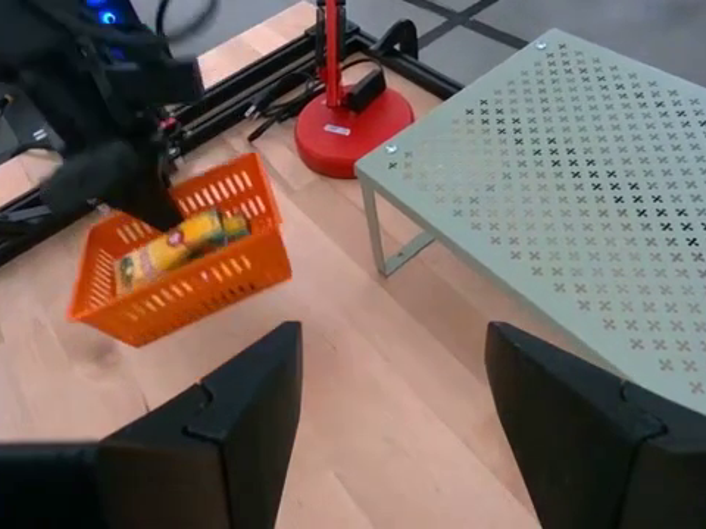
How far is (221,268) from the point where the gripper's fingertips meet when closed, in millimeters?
238

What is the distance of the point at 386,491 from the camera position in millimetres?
367

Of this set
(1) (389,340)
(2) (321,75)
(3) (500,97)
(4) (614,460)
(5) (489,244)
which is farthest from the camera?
(2) (321,75)

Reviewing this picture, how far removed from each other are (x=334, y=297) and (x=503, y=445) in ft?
0.658

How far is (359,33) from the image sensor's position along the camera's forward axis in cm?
68.8

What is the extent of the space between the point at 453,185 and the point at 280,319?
8.78 inches

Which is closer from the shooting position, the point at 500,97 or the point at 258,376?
the point at 258,376

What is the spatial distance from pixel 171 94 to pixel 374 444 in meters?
0.304

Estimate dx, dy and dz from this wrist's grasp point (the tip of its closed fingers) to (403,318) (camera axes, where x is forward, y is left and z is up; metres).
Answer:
(0.339, -0.037, -0.032)

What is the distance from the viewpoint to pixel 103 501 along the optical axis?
3.5 cm

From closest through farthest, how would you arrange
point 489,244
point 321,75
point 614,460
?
point 614,460 < point 489,244 < point 321,75

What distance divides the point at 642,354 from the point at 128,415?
40.9 cm

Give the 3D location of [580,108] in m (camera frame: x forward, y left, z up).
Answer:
(0.356, -0.171, 0.118)

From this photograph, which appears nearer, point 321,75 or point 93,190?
point 93,190

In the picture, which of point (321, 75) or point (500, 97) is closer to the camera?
point (500, 97)

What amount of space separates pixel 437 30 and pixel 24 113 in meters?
1.765

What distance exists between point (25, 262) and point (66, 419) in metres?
0.223

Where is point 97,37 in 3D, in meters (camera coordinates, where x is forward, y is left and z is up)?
(0.297, 0.160, 0.143)

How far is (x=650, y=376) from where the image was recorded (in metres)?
0.241

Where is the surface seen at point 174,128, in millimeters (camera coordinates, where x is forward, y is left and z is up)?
(624, 234, 178)

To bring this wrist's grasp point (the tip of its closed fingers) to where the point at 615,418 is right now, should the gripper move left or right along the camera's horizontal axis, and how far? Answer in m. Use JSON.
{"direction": "right", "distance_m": 0.024}

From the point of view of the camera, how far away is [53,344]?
0.486m

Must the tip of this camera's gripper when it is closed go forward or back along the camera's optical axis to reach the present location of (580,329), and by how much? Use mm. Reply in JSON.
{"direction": "forward", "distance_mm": 150}

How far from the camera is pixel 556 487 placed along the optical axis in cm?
7.8

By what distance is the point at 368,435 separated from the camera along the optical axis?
15.46 inches

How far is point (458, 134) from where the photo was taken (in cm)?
35.9

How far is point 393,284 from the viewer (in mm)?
471
